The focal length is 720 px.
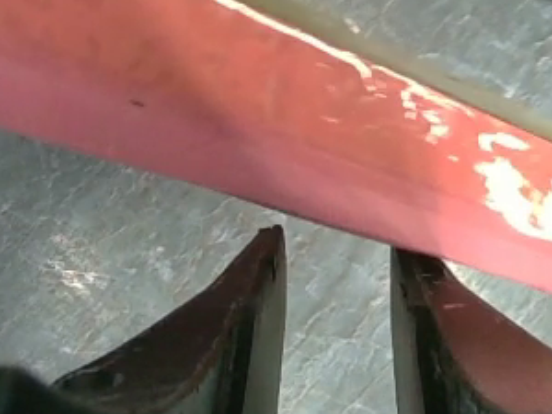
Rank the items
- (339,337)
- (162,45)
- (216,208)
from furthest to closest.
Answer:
(339,337) > (216,208) > (162,45)

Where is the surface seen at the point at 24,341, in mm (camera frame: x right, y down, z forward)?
(-60, 32, 183)

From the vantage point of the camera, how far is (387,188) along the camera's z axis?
0.10 metres

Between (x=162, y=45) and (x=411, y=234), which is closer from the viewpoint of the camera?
(x=162, y=45)

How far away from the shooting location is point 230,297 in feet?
0.35

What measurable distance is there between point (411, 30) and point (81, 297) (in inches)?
4.23

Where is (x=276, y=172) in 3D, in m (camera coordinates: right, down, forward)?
(0.000, -0.005, 0.097)

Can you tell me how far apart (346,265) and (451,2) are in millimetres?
79

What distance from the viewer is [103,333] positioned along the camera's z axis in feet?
0.62

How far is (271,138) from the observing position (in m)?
0.09

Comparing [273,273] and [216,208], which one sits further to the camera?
[216,208]

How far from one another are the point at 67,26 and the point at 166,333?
4.0 cm

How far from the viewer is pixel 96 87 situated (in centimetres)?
8.5

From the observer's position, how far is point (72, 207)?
0.17m

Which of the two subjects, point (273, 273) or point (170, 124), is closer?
point (170, 124)

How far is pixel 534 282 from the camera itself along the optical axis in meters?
0.12

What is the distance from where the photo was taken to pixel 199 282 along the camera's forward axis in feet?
0.63

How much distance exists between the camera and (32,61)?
0.08 m

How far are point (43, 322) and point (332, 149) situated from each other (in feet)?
0.37

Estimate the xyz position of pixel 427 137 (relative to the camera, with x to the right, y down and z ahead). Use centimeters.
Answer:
(2.2, -1.0, 10.1)

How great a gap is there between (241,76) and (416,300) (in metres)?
0.04

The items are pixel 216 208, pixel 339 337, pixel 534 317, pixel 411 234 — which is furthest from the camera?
pixel 534 317

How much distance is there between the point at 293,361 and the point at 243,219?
4.9 centimetres
